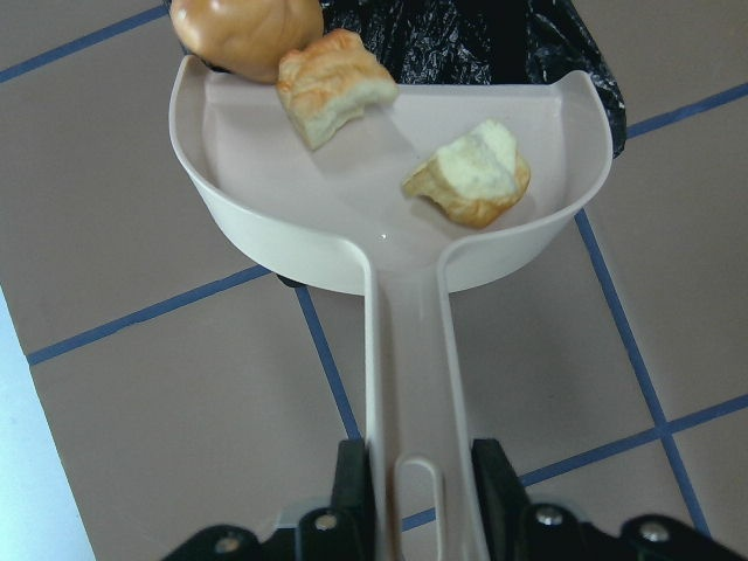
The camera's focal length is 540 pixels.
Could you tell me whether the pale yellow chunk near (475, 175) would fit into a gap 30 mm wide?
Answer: no
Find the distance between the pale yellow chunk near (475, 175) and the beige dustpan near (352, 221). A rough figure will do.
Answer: 63 mm
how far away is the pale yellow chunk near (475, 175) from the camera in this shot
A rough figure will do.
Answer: 258 mm
